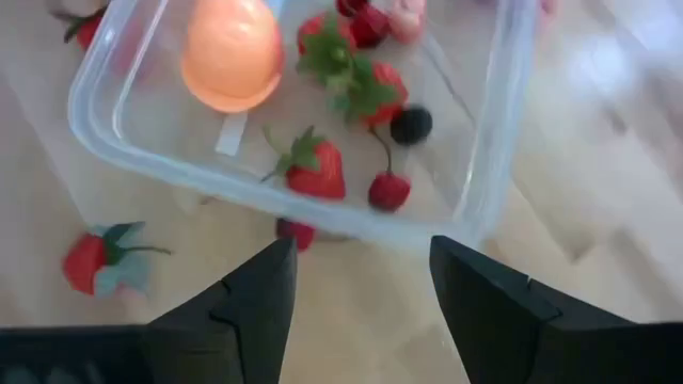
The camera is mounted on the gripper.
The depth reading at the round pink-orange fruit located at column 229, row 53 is 164 millimeters.
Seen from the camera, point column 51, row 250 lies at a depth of 186 millimeters.
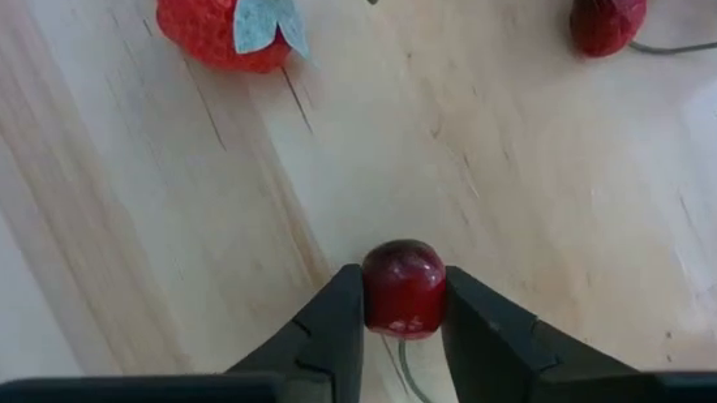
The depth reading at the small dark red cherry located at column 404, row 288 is 95 millimeters.
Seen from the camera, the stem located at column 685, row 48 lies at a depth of 120 millimeters.
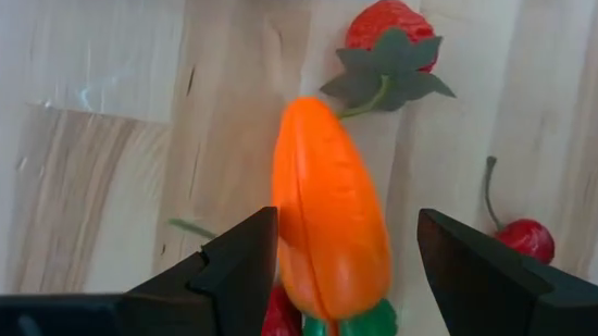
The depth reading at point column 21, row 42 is 104 millimeters.
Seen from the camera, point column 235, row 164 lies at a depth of 122 millimeters.
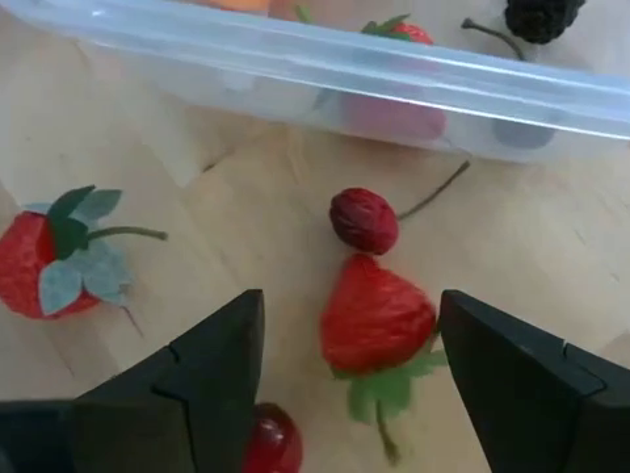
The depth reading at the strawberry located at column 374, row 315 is 112 millimeters.
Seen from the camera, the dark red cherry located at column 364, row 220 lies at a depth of 123 millimeters.
